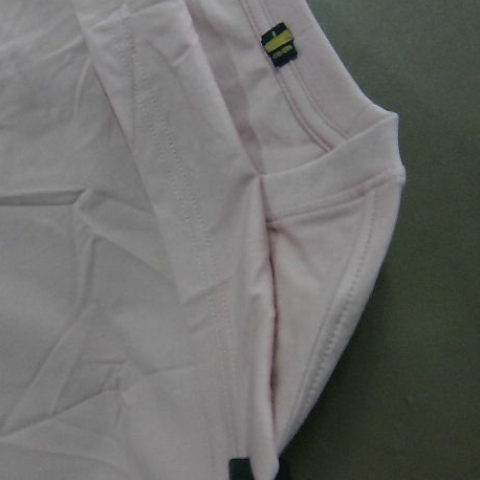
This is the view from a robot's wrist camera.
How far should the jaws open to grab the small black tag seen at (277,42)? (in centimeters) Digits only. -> 1.2
